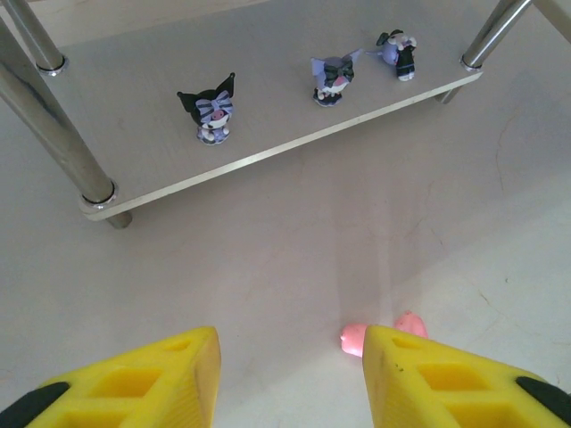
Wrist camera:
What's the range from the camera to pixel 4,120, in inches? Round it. about 15 in
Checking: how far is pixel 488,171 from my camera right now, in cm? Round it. about 46 cm
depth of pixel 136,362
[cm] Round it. about 7 cm
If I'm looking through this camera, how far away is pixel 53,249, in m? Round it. about 0.35 m
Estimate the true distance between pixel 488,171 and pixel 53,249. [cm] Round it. about 52 cm
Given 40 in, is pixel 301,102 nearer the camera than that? yep
